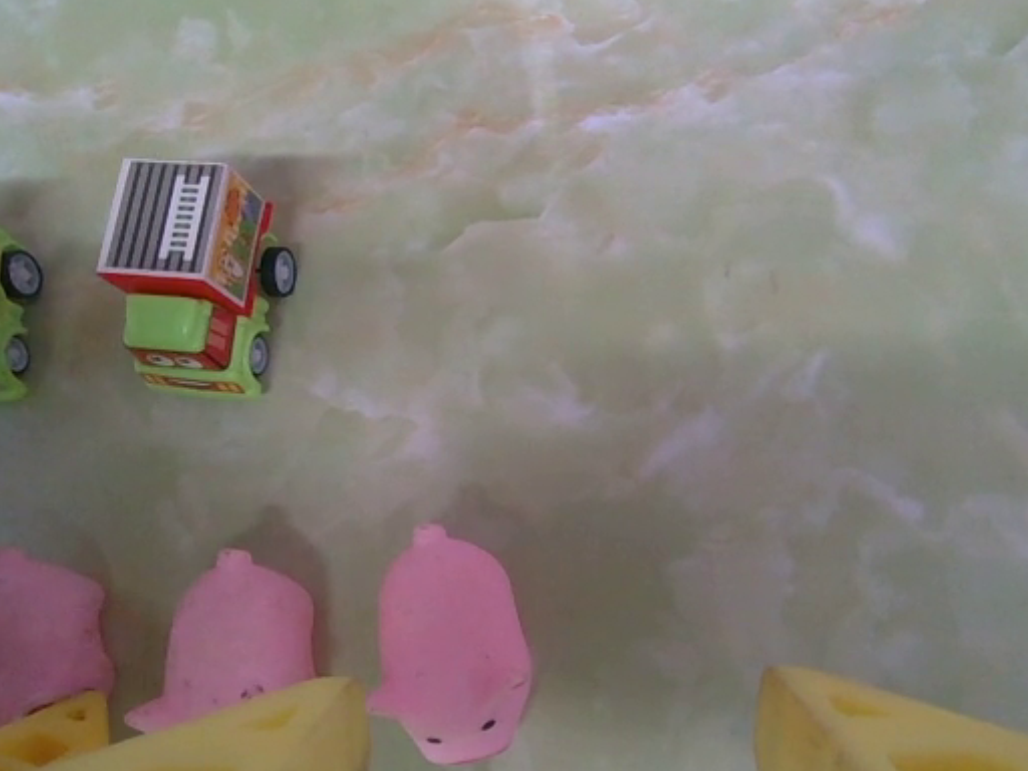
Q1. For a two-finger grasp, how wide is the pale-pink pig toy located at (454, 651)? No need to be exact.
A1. About 3 centimeters

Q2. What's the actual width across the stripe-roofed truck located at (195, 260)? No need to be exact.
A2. About 4 centimeters

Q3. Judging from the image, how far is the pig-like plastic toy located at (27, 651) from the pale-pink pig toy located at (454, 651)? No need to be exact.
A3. About 9 centimeters

